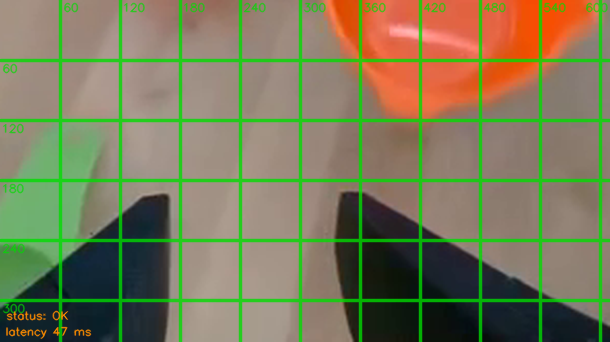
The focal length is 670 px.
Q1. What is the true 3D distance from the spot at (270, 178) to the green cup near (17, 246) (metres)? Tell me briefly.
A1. Straight line: 0.131 m.

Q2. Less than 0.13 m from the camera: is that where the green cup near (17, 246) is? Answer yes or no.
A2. No

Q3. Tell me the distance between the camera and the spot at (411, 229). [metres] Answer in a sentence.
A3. I'd estimate 0.094 m.

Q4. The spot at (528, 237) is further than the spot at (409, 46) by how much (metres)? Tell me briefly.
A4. Looks like 0.138 m.

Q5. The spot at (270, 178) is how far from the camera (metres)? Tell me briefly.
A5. Roughly 0.350 m.

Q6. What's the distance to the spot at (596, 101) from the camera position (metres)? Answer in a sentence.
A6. I'd estimate 0.405 m.

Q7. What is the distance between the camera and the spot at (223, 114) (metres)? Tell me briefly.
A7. Close to 0.359 m.

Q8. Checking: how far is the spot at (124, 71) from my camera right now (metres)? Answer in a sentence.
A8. I'd say 0.358 m.

